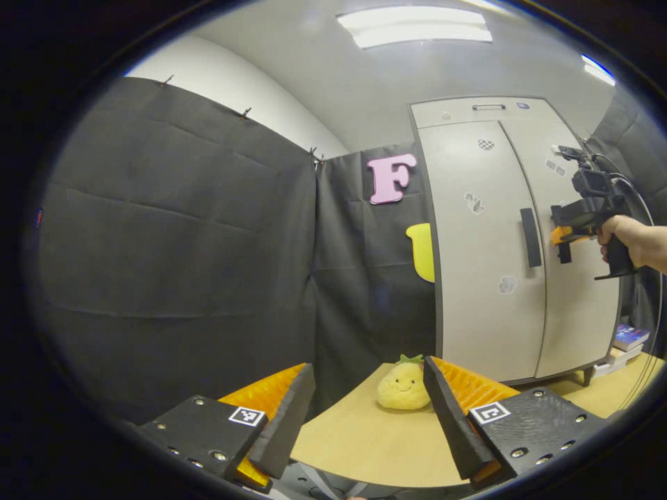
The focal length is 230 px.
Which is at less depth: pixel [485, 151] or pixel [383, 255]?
pixel [485, 151]

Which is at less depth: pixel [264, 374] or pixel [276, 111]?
pixel [264, 374]

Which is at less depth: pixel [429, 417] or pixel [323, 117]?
pixel [429, 417]

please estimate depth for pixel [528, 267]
36.0 centimetres

